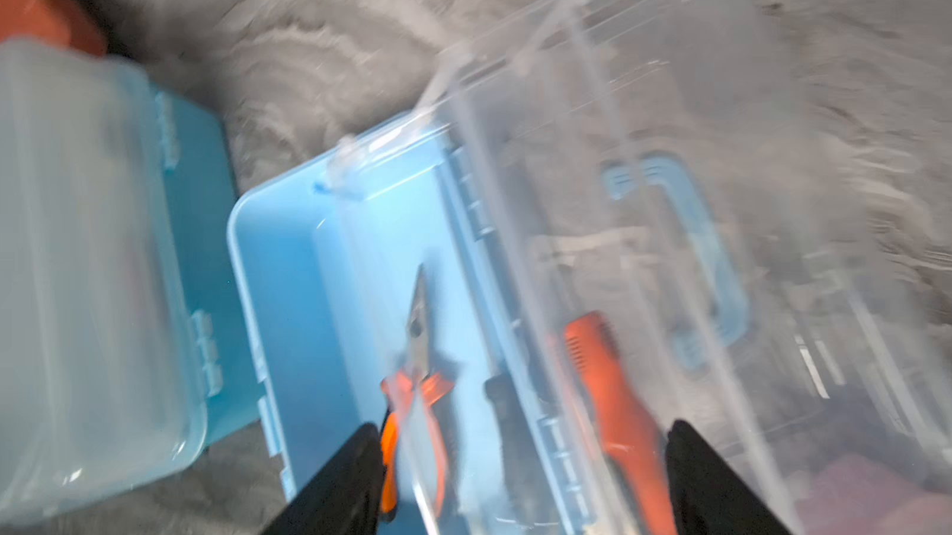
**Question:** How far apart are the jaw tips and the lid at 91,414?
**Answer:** 0.296 meters

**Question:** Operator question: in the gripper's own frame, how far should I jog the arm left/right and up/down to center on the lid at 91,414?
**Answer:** left 0.257 meters, then down 0.110 meters

